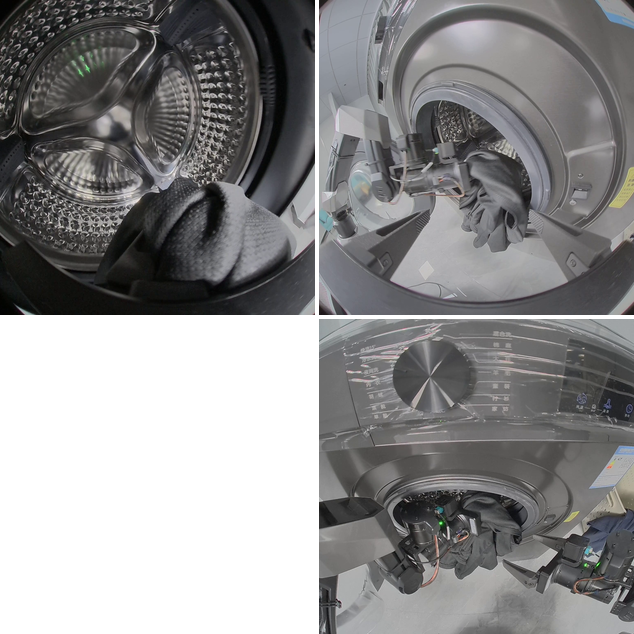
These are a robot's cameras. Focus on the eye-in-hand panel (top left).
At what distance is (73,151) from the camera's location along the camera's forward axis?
0.760 ft

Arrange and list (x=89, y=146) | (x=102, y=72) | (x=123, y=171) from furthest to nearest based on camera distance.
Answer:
(x=123, y=171) → (x=89, y=146) → (x=102, y=72)

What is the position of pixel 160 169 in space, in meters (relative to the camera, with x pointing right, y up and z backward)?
(0.008, -0.041, -0.357)

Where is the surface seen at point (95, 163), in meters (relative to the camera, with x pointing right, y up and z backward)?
(-0.163, -0.015, -0.261)

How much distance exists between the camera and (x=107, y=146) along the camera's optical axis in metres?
0.252

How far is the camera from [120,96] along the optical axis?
0.667 ft

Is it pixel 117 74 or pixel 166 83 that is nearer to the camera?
pixel 117 74

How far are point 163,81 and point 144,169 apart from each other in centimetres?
25.8

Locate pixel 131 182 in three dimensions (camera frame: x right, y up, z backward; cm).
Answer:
(-7.9, -7.5, -32.1)

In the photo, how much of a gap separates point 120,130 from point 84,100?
106 millimetres

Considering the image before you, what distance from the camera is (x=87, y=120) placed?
0.206m

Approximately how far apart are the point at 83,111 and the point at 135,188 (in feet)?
0.838

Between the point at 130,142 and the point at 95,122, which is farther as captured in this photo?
the point at 130,142

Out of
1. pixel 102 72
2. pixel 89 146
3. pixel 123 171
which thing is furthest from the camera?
pixel 123 171

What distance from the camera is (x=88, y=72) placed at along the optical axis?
0.551 ft

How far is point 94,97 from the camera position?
7.45 inches

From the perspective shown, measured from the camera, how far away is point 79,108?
189 mm

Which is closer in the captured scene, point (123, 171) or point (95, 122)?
point (95, 122)

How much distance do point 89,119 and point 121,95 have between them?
85mm

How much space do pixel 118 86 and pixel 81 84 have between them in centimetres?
8.2

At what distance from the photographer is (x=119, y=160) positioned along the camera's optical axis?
282 millimetres

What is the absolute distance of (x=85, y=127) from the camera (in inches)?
8.33

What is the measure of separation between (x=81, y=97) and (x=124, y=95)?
93 mm
